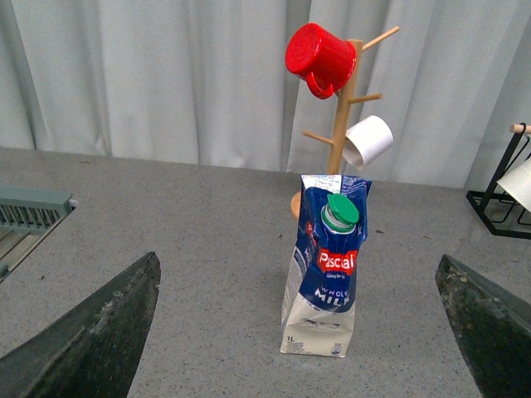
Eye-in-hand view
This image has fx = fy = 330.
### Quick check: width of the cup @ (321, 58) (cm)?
approx. 9.3 centimetres

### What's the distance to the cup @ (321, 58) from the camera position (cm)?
approx. 40.8 centimetres

